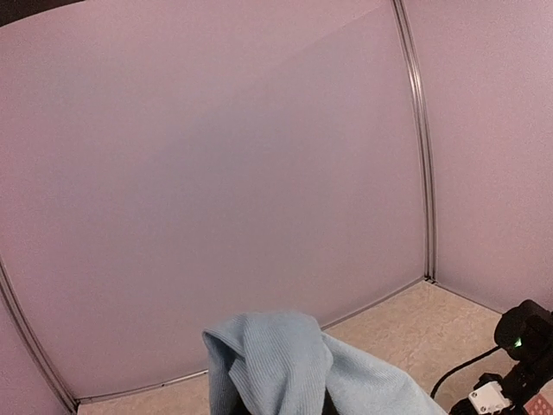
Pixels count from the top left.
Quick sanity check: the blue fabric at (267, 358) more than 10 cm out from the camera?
no
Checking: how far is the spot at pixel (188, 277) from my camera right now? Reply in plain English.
It's about 66.6 cm away.
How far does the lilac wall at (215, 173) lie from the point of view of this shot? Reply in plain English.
That's 65.4 cm.
